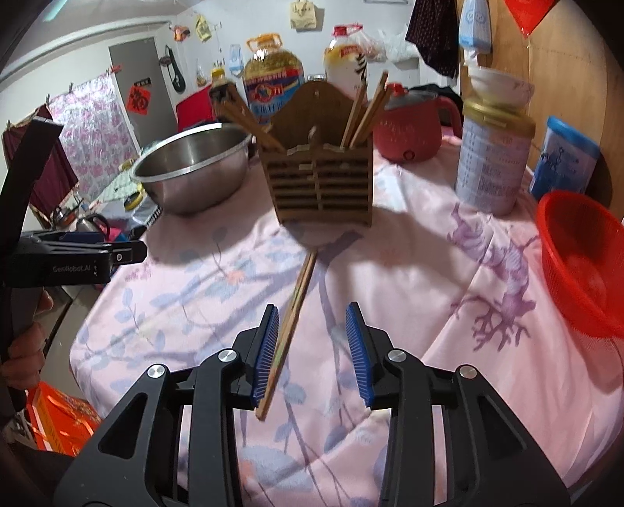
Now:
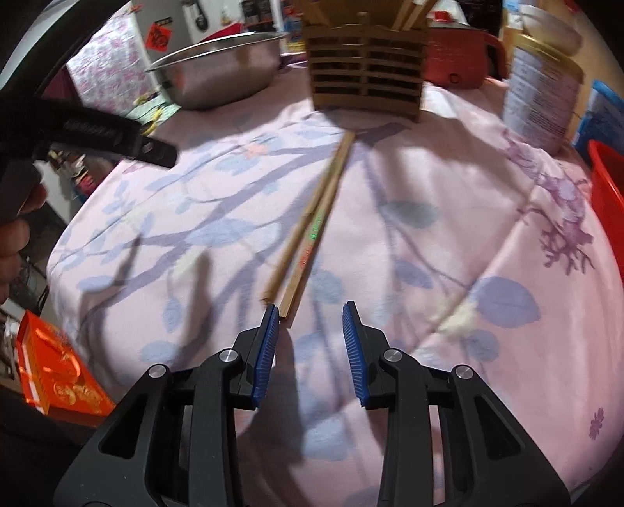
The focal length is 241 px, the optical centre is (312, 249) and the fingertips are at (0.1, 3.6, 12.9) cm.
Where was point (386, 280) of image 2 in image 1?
[332, 388]
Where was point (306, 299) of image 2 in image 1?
[282, 402]
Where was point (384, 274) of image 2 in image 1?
[331, 384]
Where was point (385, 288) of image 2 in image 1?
[331, 393]
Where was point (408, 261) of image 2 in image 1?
[347, 372]
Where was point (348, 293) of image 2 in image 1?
[308, 397]
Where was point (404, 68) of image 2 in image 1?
[353, 183]
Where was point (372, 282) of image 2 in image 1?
[323, 389]
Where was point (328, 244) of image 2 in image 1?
[294, 363]
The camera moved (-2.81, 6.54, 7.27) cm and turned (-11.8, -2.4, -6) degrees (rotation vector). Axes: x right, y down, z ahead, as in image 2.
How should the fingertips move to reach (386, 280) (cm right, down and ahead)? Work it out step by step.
Same point in image 1: (332, 388)
Lens distortion: large, but it has little effect on this depth
Without the rotation = (332, 388) rotated by (11.8, 2.4, 6) degrees = (329, 330)
Shift in x = 329 − 386 = -57 px
Pixels from centre = 329 − 312 = 17 px
Depth = (focal length × move right − pixels from centre × move ahead) ÷ shift = (241 × (-2.81) − 17 × 7.27) ÷ (-57) = (-677.21 − 123.59) ÷ (-57) = -800.8 ÷ (-57) = 14.0 cm
Right of the camera ≈ 4.5 cm
Down from the camera ≈ 1.9 cm
Offset = (right, down, depth) − fingertips = (4.5, 1.9, 14.0) − (0.1, 3.6, 12.9) = (4.4, -1.7, 1.1) cm
Between the fingers? no
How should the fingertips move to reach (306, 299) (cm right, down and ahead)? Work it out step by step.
Same point in image 1: (282, 402)
Lens distortion: too large to triangulate
Depth ≈ 13.6 cm
Right of the camera = (x − centre x) × depth ÷ focal length = (306 − 312) × 13.6 ÷ 241 = -0.3 cm
Down from the camera = (y − centre y) × depth ÷ focal length = (299 − 249) × 13.6 ÷ 241 = 2.8 cm
Offset = (right, down, depth) − fingertips = (-0.3, 2.8, 13.6) − (0.1, 3.6, 12.9) = (-0.4, -0.8, 0.7) cm
Between the fingers? maybe
